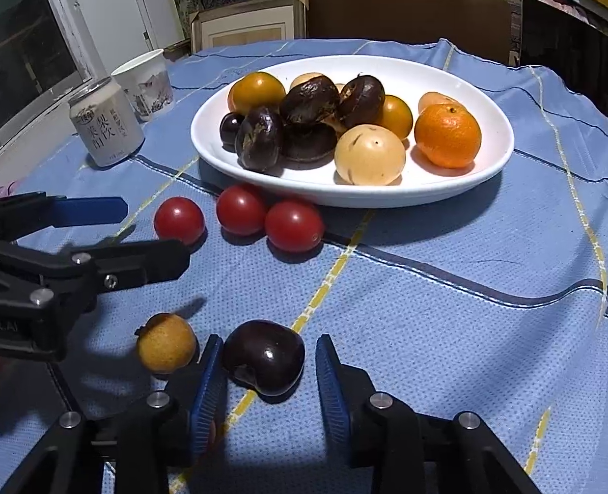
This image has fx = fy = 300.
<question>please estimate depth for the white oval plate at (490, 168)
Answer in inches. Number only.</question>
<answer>5.5</answer>
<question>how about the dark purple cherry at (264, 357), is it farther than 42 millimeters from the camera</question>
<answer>Yes</answer>
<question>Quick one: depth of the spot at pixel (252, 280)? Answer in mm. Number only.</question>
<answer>156</answer>
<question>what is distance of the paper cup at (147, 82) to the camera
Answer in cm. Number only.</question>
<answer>29.1</answer>
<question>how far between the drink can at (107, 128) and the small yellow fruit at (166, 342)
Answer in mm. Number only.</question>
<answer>244</answer>
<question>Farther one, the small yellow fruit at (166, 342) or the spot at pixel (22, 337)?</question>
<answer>small yellow fruit at (166, 342)</answer>
